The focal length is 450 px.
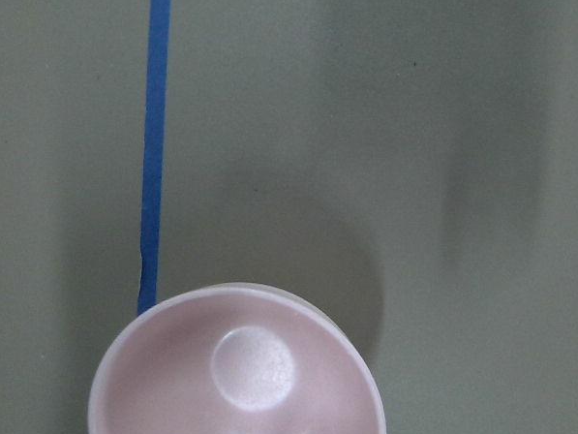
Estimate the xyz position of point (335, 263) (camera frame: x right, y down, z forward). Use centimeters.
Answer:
(2.3, 2.3, 22.1)

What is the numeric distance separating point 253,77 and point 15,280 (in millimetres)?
162

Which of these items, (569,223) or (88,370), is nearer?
(569,223)

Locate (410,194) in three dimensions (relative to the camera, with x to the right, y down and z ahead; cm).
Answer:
(5.8, -1.1, 21.3)

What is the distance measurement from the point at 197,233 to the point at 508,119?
15.8 centimetres

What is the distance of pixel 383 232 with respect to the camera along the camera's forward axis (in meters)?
0.216

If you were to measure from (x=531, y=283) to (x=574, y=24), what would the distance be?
12.0cm

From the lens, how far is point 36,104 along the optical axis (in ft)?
0.717

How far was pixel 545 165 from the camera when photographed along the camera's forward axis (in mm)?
206

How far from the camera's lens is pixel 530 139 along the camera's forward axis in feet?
0.672

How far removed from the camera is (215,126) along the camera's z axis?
0.214 metres

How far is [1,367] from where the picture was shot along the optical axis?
0.243 metres

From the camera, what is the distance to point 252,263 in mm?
224

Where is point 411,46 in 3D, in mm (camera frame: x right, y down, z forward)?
(56, -78, 203)

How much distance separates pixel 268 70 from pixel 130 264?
0.391 ft

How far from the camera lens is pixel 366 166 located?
0.697ft

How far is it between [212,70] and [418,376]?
0.182 metres

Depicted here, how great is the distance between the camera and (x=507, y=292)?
21.6 centimetres

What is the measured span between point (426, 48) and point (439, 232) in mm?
85

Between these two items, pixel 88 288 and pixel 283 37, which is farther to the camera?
pixel 88 288
